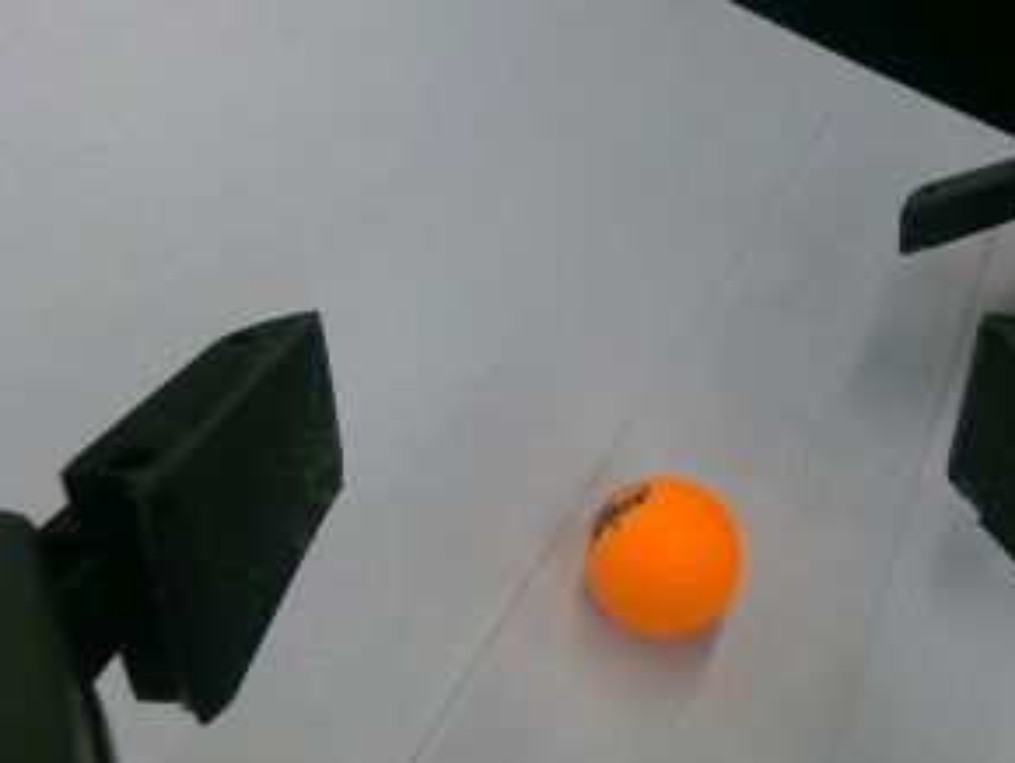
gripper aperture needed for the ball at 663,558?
The span of the ball at 663,558 from edge to edge is 3.8 cm.
